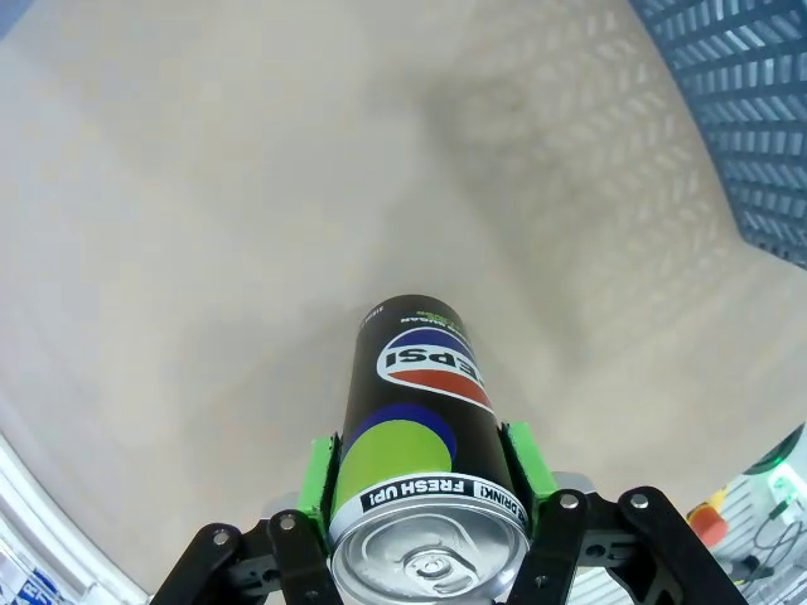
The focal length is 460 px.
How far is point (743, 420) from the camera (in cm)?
27.1
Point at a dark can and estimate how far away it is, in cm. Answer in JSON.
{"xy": [426, 528], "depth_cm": 9.8}
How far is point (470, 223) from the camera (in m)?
0.230
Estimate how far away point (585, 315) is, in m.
0.245
